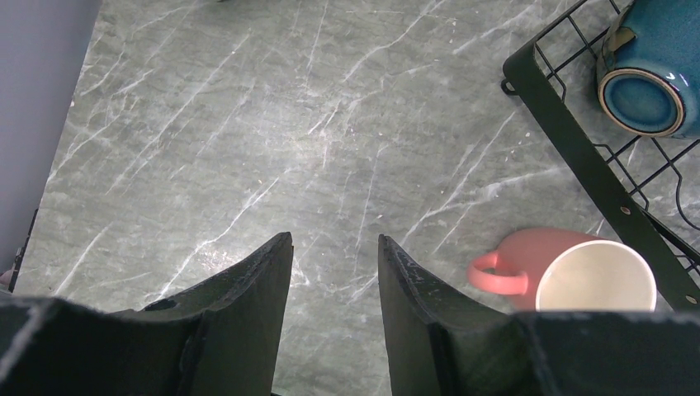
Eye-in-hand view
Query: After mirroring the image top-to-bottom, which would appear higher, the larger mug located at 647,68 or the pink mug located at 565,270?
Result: the pink mug
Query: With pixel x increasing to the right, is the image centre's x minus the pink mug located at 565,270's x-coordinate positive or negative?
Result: negative
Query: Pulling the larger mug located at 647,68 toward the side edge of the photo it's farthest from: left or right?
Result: left
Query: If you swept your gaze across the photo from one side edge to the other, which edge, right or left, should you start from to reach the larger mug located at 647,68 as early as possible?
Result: right
